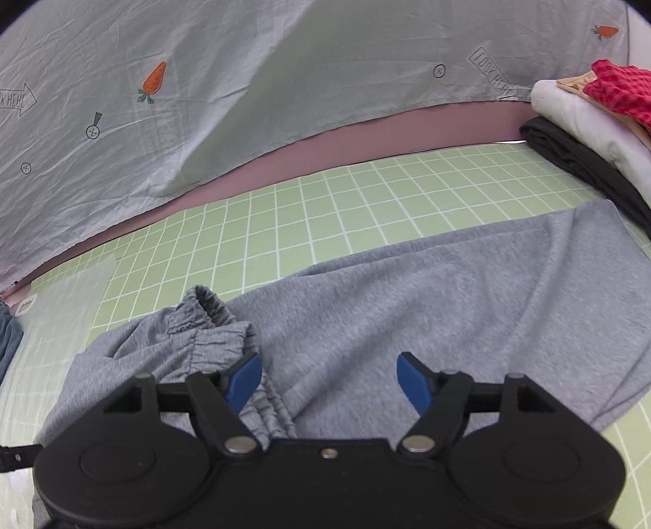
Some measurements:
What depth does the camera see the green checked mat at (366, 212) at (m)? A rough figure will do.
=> 0.35 m
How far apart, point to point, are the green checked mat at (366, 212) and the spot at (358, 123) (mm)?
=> 180 mm
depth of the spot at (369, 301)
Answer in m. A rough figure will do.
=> 0.25 m
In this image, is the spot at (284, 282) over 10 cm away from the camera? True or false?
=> true
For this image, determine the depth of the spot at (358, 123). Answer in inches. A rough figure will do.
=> 17 in
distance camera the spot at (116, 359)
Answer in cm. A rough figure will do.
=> 22 cm
